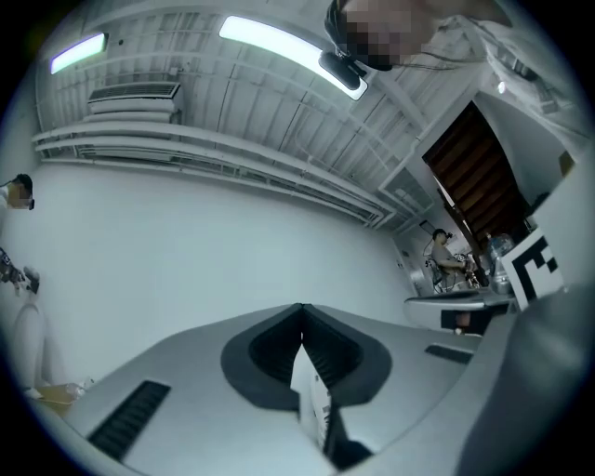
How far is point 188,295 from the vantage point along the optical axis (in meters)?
0.71

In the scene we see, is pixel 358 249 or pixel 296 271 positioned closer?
pixel 296 271

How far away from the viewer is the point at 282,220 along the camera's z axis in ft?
4.78

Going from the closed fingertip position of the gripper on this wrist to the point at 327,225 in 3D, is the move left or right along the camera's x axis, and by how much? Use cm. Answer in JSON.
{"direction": "right", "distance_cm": 35.7}

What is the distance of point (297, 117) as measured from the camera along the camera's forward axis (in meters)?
1.20

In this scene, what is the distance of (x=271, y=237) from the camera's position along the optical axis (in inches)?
50.00

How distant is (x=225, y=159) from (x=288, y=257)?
3.566ft

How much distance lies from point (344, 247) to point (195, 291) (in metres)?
1.53

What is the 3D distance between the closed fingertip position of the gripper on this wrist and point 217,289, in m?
0.94

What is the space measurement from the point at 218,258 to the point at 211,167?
42.44 inches

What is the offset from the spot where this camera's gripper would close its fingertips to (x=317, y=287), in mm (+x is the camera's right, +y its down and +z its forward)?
(149, 384, 1054)

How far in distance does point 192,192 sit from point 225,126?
0.78m

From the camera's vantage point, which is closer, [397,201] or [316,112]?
[316,112]

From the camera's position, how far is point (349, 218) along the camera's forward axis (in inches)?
84.79

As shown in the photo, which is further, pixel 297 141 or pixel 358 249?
pixel 358 249

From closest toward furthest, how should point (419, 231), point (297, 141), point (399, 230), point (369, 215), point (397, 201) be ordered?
1. point (297, 141)
2. point (397, 201)
3. point (369, 215)
4. point (399, 230)
5. point (419, 231)

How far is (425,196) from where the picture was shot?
7.174ft

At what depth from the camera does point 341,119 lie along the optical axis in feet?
4.05

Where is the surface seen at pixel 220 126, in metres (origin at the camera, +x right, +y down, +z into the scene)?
(-0.826, -1.165, 1.140)

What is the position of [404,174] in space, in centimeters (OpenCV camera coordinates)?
(167.3, -99.8, 181.0)

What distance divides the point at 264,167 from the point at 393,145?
5.564 ft

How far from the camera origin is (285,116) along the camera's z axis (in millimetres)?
1179

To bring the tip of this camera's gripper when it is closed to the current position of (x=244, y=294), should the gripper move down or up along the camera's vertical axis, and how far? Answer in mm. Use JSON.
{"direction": "down", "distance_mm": 336}

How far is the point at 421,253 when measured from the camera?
314.3cm

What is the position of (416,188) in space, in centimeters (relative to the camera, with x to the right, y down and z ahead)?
(210.4, -88.2, 202.7)

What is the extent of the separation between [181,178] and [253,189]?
2.666ft

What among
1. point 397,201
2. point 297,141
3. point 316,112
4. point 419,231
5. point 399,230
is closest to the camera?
point 316,112
